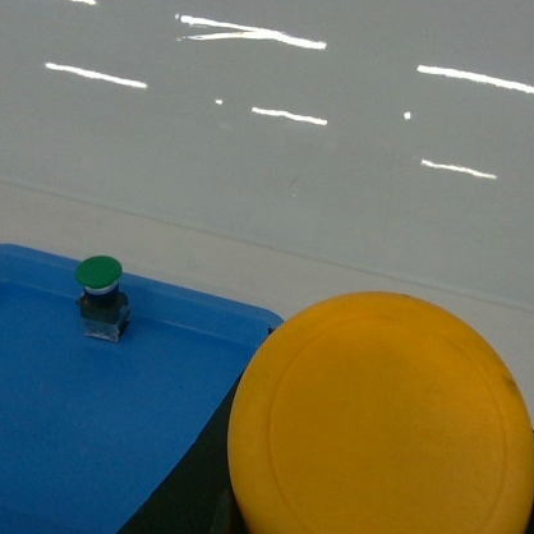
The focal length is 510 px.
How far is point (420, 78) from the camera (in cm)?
56.0
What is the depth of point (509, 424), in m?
0.07
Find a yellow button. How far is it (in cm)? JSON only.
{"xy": [383, 417], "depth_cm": 6.8}
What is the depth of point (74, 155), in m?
0.64
